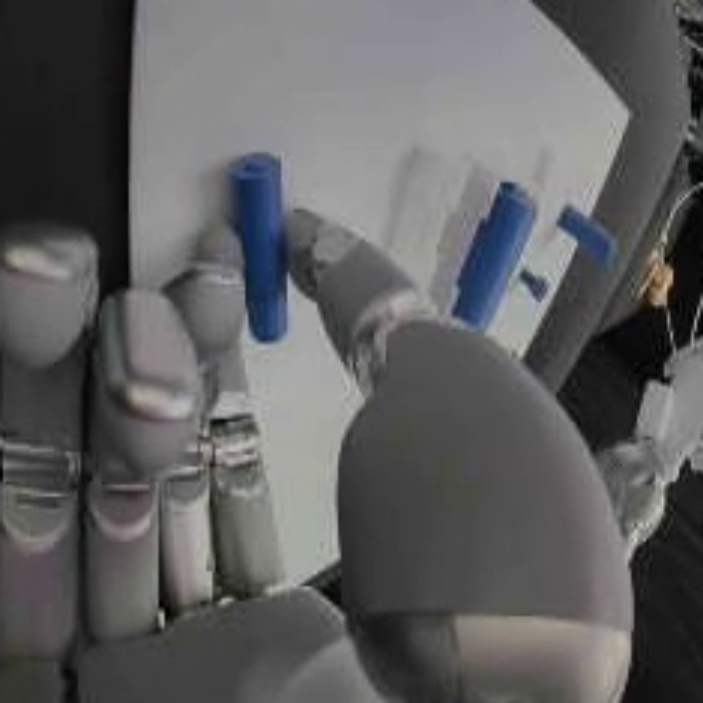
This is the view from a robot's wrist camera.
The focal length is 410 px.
Give me the range from the camera to the spot at pixel x=267, y=40. Measure in cm. Roughly is fine. Answer in JSON.
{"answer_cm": 10}
Depth of the spot at pixel x=106, y=28 from the viewer? Measure in cm. Roughly is fine. Answer in JSON.
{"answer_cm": 7}
Is the spot at pixel x=270, y=339 further away from the camera than the spot at pixel x=195, y=169? Answer in JSON.
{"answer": true}
Distance of the spot at pixel x=554, y=37 from the lens? Measure in cm. Roughly is fine. Answer in JSON.
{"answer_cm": 17}
Estimate how far from the lens the spot at pixel x=246, y=106 is. Measure in cm. Roughly is fine. Answer in JSON.
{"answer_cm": 10}
distance camera the spot at pixel x=414, y=112
Measure in cm. Roughly is fine. Answer in JSON.
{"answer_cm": 14}
